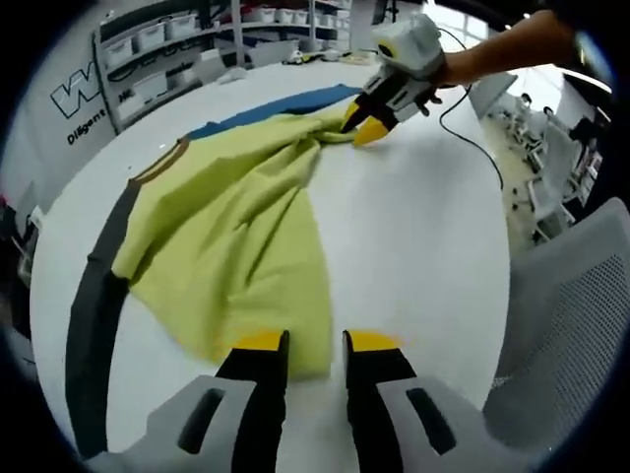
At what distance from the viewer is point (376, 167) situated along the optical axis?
228 mm

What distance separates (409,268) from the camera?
0.15 m

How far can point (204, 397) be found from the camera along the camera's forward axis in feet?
0.15

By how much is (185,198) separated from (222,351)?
14.3 centimetres

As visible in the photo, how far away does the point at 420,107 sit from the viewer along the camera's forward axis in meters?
0.20

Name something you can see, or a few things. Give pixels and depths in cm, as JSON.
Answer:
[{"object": "limp garment", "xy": [236, 236], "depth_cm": 15.7}]

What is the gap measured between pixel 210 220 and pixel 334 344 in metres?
0.15

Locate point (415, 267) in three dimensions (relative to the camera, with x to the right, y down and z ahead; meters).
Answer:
(0.076, 0.025, 0.150)

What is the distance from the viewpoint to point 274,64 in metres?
0.98

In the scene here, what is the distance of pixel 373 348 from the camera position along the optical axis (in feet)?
0.28

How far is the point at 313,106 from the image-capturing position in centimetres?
34.3

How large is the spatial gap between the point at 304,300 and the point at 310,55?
1.26m

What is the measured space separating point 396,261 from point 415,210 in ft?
0.21

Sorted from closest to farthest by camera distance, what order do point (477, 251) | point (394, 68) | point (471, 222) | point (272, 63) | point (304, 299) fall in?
point (304, 299), point (477, 251), point (471, 222), point (394, 68), point (272, 63)

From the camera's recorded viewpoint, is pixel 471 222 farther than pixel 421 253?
Yes

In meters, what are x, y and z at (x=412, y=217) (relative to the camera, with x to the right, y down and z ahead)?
(0.088, -0.017, 0.181)

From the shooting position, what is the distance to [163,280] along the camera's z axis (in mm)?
137

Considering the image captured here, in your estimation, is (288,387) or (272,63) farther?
(272,63)
